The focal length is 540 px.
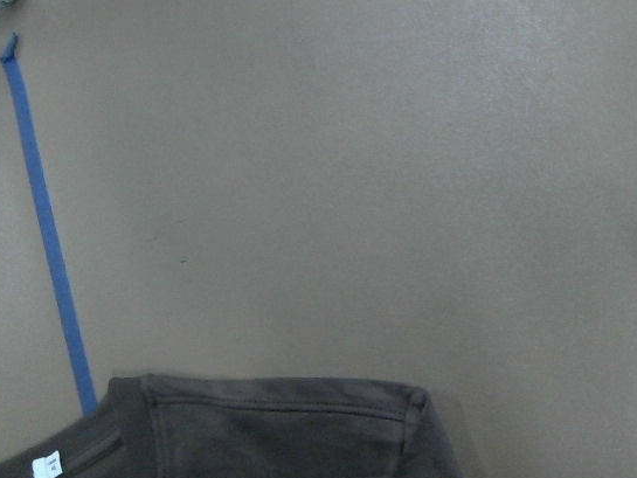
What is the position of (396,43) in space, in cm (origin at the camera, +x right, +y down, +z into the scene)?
(3.9, -9.8, 26.9)

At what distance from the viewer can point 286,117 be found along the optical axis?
0.280 metres

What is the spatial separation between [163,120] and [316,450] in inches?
7.49

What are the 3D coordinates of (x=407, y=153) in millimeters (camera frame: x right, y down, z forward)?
(43, -42, 261)

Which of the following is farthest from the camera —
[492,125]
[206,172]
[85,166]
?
[85,166]

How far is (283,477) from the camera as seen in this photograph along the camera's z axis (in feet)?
0.846

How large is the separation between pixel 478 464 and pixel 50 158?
28.0cm

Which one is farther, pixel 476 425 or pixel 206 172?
pixel 206 172

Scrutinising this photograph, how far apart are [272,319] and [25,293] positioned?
0.150 metres

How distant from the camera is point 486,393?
23.8 cm

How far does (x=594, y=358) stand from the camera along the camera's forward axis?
0.747 feet

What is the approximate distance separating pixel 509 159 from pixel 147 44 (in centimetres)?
20.8

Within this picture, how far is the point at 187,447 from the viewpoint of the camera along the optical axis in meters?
0.274

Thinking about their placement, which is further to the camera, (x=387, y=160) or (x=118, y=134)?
(x=118, y=134)

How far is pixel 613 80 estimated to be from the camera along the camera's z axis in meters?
0.238

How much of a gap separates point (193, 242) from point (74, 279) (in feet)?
0.245

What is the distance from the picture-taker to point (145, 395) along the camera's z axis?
0.930ft

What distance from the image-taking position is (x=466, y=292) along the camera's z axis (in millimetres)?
246

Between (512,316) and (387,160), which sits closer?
(512,316)

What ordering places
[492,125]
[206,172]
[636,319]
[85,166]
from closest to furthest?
[636,319] → [492,125] → [206,172] → [85,166]

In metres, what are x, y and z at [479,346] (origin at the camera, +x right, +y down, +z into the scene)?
(0.073, 0.048, 0.241)

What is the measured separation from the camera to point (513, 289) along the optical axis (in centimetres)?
24.0

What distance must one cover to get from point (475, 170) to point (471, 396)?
10.4 centimetres
